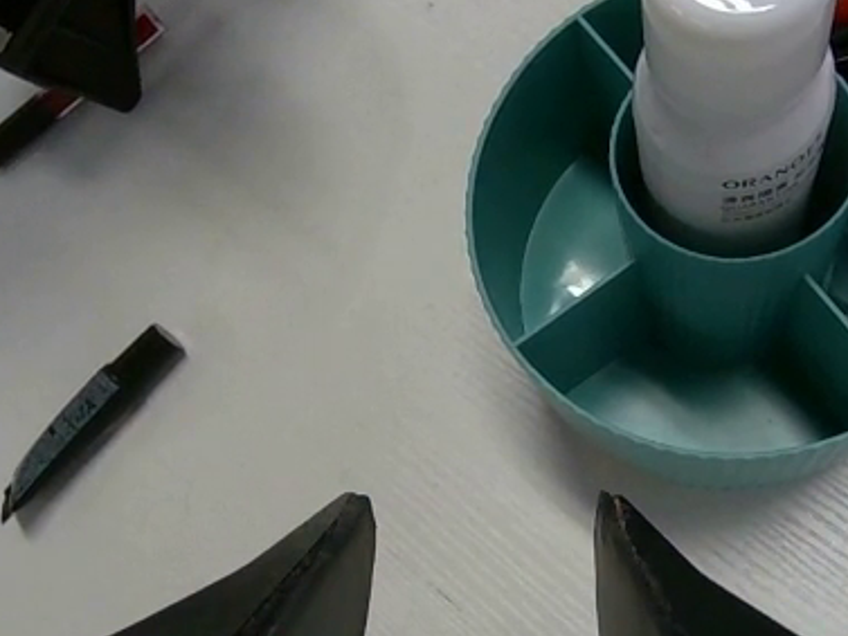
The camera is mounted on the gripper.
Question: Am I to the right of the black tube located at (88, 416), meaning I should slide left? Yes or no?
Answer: yes

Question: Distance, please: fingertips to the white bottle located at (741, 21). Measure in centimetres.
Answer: 9.6cm

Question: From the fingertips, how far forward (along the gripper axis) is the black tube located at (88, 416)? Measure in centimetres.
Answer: 13.9cm

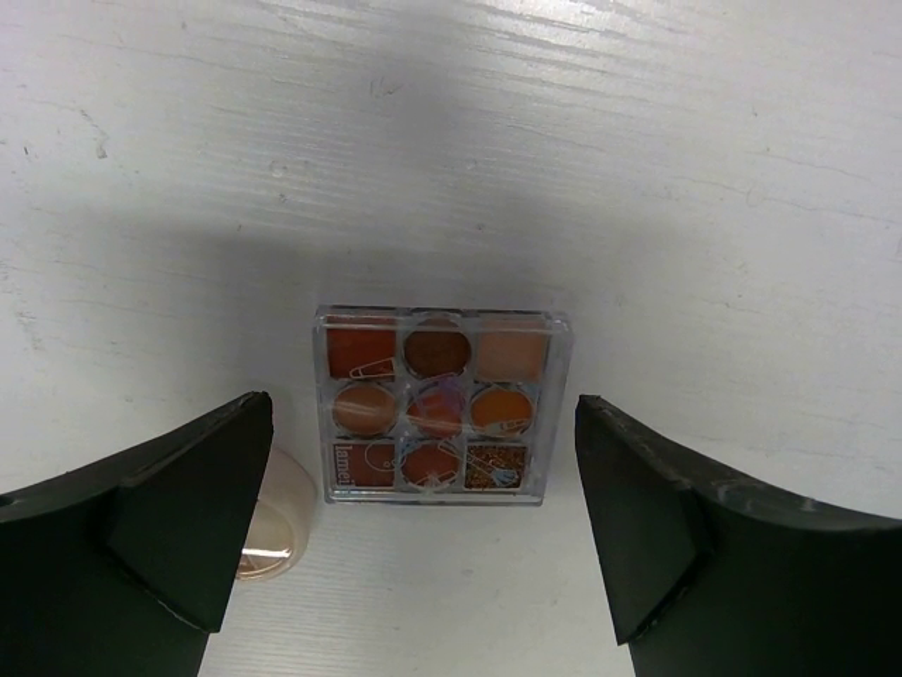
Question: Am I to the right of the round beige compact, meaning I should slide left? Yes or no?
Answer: yes

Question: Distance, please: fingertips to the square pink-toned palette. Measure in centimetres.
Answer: 1.7cm

